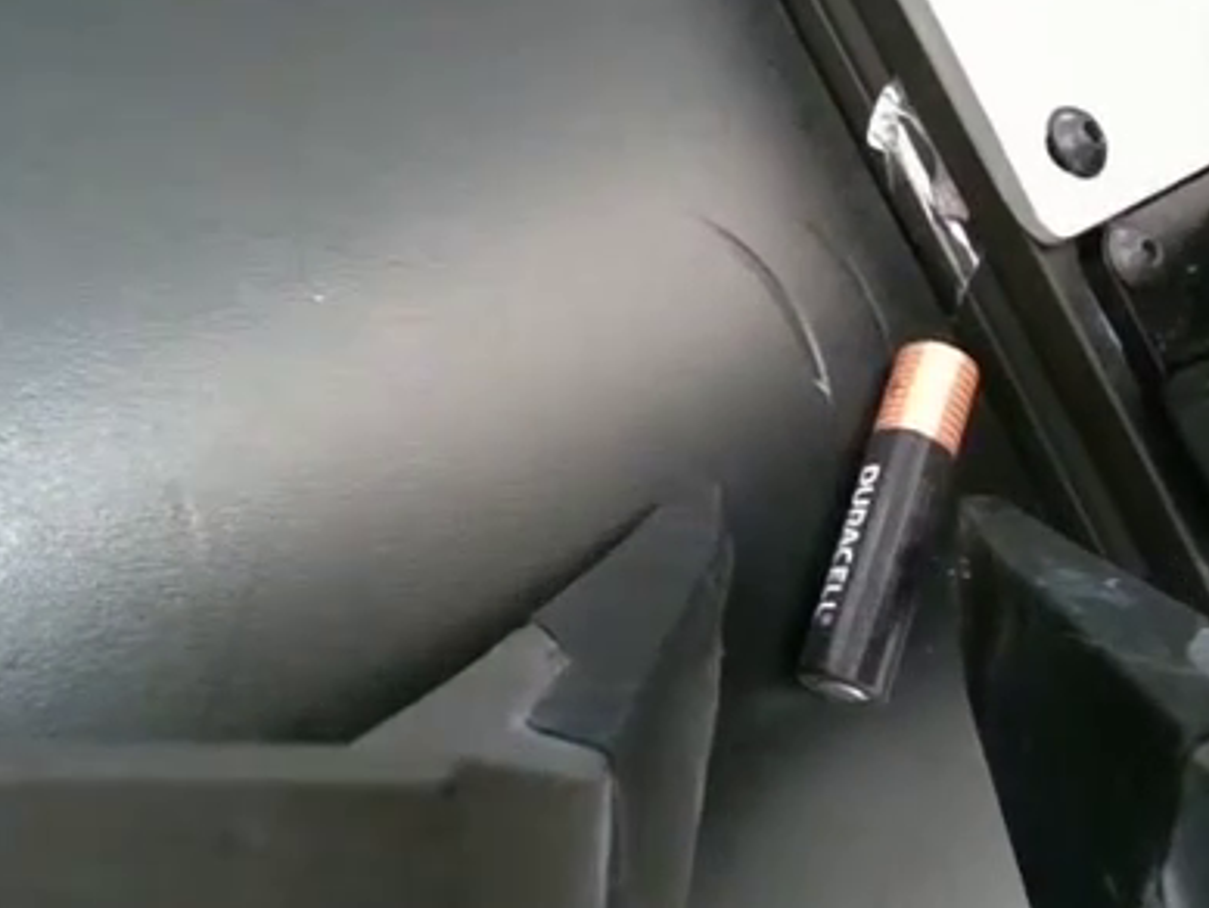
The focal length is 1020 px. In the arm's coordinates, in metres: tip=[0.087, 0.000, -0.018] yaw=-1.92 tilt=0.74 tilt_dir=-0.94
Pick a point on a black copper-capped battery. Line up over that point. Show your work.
Black copper-capped battery: pixel (874, 520)
Where the gripper would land: (819, 543)
Offset right in the image ≈ 0.004 m
Offset up in the image ≈ 0.003 m
Image right, in the arm's axes = (cos(yaw), sin(yaw)) = (cos(-1.92), sin(-1.92)) = (-0.342, -0.940)
Image up, in the arm's axes = (-sin(yaw), cos(yaw)) = (0.940, -0.342)
Move = offset right × image right + offset up × image up = 0.004 × (-0.342, -0.940) + 0.003 × (0.940, -0.342) = (0.001, -0.005) m
Goal = tip + move = (0.087, 0.000) + (0.001, -0.005) = (0.088, -0.005) m
Distance to move = √(0.001² + (-0.005)²) = 0.005 m
Lined up to begin with (within 0.02 m)? 0.005 < 0.02, so yes
